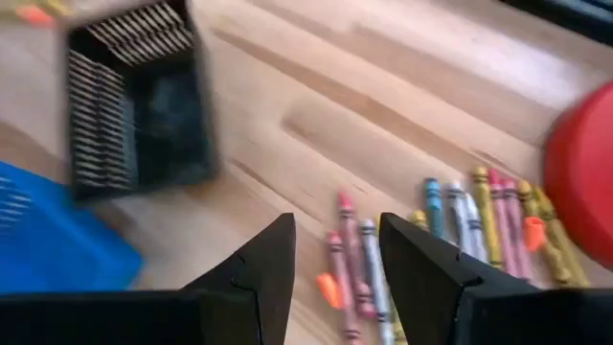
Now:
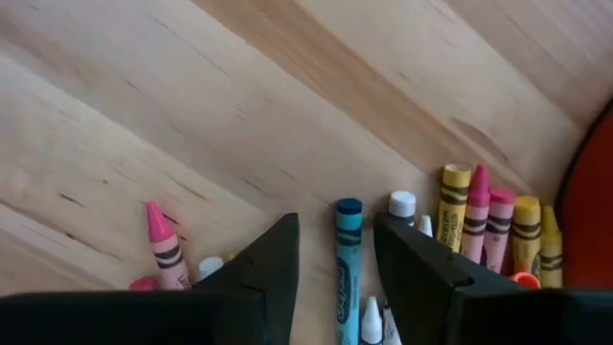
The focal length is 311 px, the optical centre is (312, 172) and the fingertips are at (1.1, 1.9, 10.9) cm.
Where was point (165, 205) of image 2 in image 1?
[346, 193]
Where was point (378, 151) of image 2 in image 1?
[441, 163]
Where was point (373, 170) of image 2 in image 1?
[439, 172]
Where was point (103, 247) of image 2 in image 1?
[313, 214]
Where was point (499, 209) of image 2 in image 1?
[506, 185]
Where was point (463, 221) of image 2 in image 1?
[488, 192]
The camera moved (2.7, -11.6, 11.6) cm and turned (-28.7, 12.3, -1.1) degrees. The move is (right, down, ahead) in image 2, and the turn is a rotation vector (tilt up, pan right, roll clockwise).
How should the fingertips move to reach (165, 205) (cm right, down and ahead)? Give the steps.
In image 1: (346, 193)
Lens distortion: small
With the camera's turn undone = (346, 193) rotated by (28.7, -12.3, 1.1) degrees = (279, 27)
Disparity in y = 27 - 205 = -178 px
Pixels from centre = 27 - 172 = -145 px
Depth = (focal length · move down - pixels from centre · move ahead) / disparity = (311 · (-11.6) - (-145) · 11.6) / (-178) = (-3607.6 - (-1682)) / (-178) = -1925.6 / (-178) = 10.8 cm
Right of the camera = (x - centre x) · depth / focal length = (165 - 312) · 10.8 / 311 = -5.1 cm
Down from the camera = (y - centre y) · depth / focal length = (205 - 172) · 10.8 / 311 = 1.1 cm
From the fingertips = (right, down, depth) - fingertips = (-5.1, 1.1, 10.8) - (1.1, 1.9, 10.9) = (-6.2, -0.8, -0.1) cm
Between the fingers? no
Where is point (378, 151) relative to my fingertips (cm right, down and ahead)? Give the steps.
In image 1: (441, 163)
Lens distortion: small
With the camera's turn undone = (441, 163) rotated by (28.7, -12.3, 1.1) degrees = (382, -2)
Disparity in y = -2 - 151 = -153 px
Pixels from centre = -2 - 172 = -174 px
Depth = (focal length · move down - pixels from centre · move ahead) / disparity = (311 · (-11.6) - (-174) · 11.6) / (-153) = (-3607.6 - (-2018.4)) / (-153) = -1589.2 / (-153) = 10.4 cm
Right of the camera = (x - centre x) · depth / focal length = (378 - 312) · 10.4 / 311 = 2.2 cm
Down from the camera = (y - centre y) · depth / focal length = (151 - 172) · 10.4 / 311 = -0.7 cm
From the fingertips = (right, down, depth) - fingertips = (2.2, -0.7, 10.4) - (1.1, 1.9, 10.9) = (1.1, -2.6, -0.5) cm
Between the fingers? no
